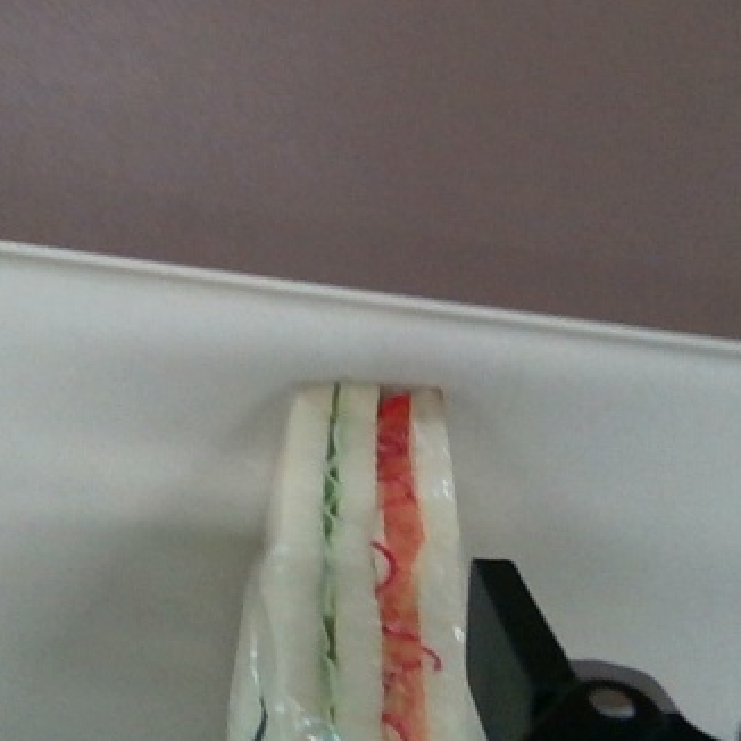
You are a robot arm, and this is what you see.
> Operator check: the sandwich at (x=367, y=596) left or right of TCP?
Right
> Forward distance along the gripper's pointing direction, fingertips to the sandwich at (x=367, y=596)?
2.2 inches
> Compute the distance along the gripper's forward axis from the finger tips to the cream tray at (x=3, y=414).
4.7 inches
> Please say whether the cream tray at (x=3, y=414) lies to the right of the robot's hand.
No
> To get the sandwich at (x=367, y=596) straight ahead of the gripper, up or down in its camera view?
Down
